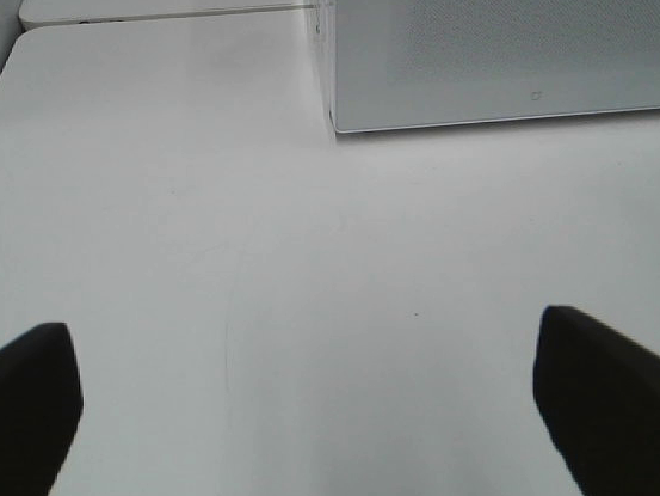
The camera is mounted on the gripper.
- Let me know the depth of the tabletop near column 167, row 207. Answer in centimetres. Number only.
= 50
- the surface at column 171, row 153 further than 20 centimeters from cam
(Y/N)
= Y
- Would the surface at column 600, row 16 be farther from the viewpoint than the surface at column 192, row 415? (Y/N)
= Y
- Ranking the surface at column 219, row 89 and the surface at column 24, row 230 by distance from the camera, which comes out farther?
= surface at column 219, row 89
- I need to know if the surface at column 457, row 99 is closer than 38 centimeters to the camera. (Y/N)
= N
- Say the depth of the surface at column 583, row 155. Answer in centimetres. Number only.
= 53
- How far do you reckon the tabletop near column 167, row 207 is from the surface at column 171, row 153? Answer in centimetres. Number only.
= 7
